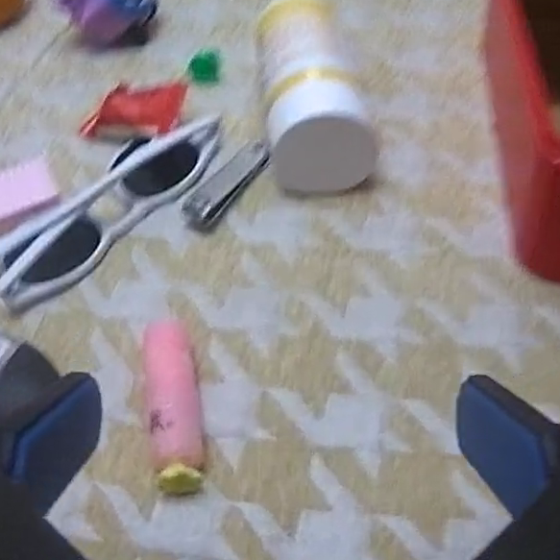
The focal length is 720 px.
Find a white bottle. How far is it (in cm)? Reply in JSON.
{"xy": [313, 97], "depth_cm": 28.8}
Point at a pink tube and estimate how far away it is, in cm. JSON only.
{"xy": [176, 400], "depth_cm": 22.6}
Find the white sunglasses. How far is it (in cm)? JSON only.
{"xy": [107, 212], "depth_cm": 30.9}
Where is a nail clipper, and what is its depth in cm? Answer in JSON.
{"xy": [227, 179], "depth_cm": 31.4}
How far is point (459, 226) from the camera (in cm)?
29.4
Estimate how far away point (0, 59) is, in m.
0.407
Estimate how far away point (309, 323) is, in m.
0.263
